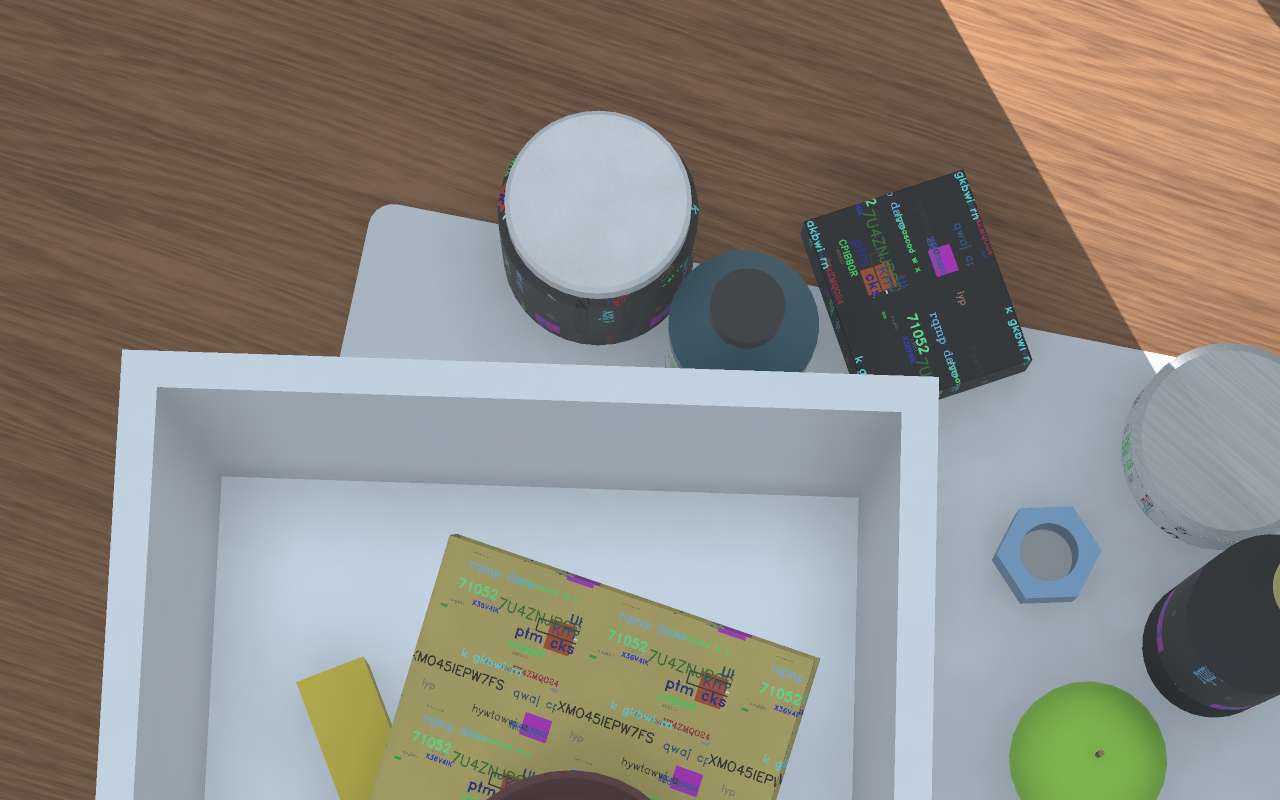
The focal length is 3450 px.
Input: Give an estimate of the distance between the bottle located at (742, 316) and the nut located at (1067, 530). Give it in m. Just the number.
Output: 0.19
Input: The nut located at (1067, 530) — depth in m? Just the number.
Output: 1.46
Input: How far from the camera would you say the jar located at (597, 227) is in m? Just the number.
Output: 1.40
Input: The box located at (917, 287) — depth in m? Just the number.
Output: 1.47
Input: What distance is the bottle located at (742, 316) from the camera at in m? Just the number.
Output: 1.36
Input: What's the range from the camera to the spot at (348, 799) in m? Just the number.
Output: 1.42
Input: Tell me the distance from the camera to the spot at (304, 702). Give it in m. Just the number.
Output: 1.42
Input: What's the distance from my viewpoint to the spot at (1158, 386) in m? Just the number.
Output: 1.46
